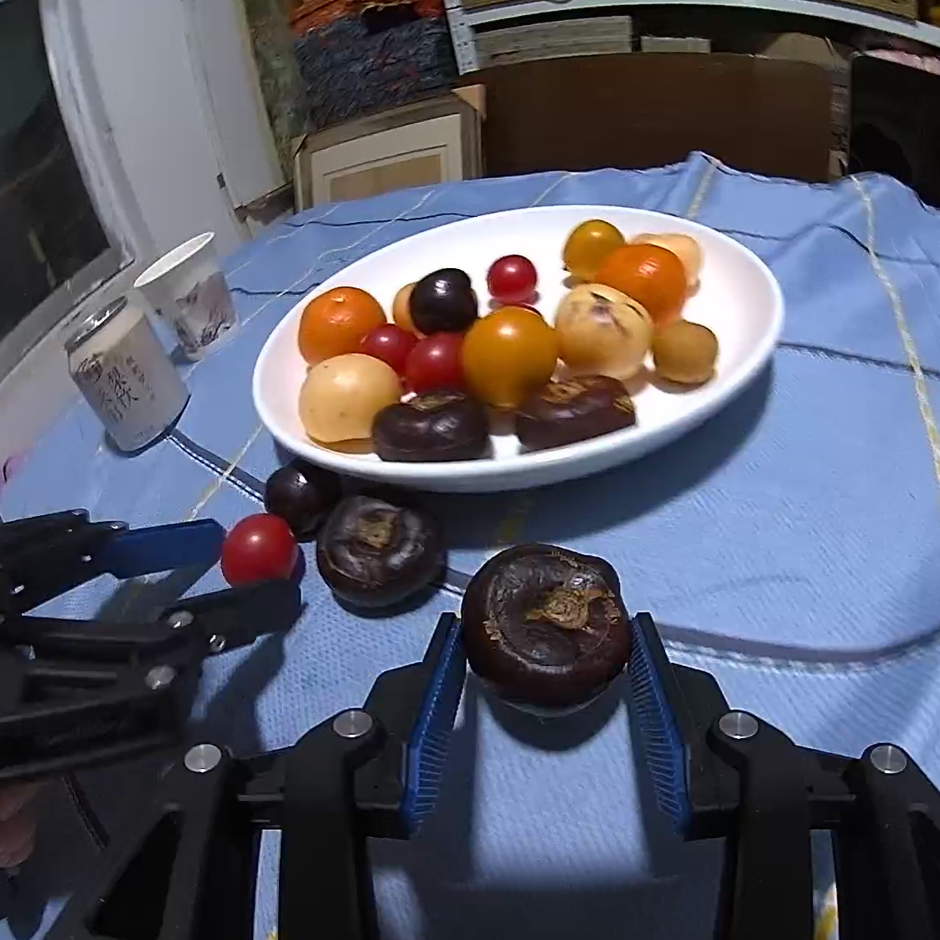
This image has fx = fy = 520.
Moving rightward in the image from the dark fruit at pixel <546, 638>, is the gripper heading away from or toward the red tomato at pixel <258, 548>? Format: JSON

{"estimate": "away from"}

Which of the dark fruit at pixel <546, 638> or the paper cup at pixel <183, 287> could the wrist camera touch with a shorter straight move? Format: JSON

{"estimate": "the dark fruit"}

If you extend the line from the dark fruit at pixel <546, 638> through the paper cup at pixel <183, 287> beyond the paper cup at pixel <183, 287>, does it keep heading right or left horizontally? Format: JSON

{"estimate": "left"}

